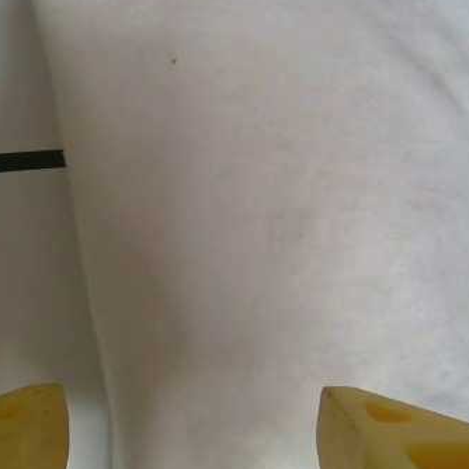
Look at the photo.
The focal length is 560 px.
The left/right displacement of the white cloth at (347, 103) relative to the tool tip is 4.4 cm right.
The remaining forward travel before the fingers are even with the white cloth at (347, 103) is 8.5 cm.
